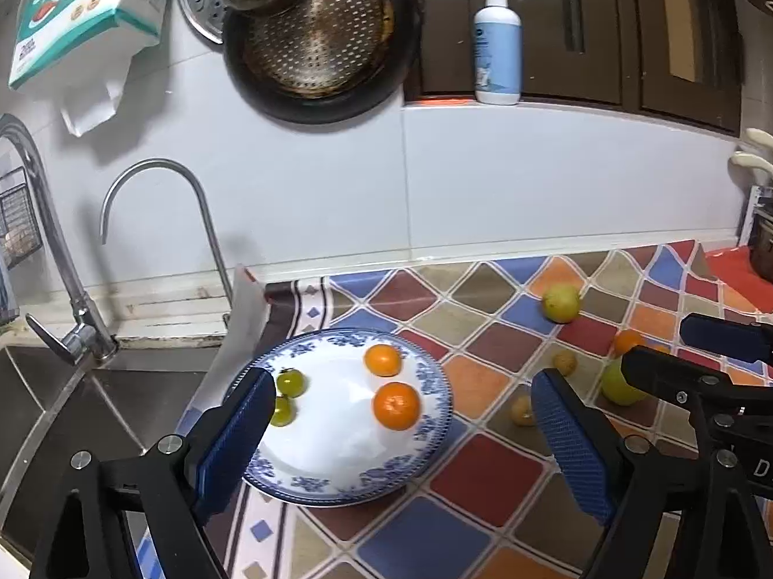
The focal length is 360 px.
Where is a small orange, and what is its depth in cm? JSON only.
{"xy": [395, 405], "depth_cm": 27.3}
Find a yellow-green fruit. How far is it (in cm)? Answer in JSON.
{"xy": [559, 301], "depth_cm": 38.5}
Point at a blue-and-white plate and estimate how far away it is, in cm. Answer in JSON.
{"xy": [334, 455], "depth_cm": 26.2}
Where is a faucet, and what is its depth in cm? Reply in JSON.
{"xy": [102, 340], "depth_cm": 38.9}
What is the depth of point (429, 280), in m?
0.461
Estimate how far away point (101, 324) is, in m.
0.389
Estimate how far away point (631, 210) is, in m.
0.473
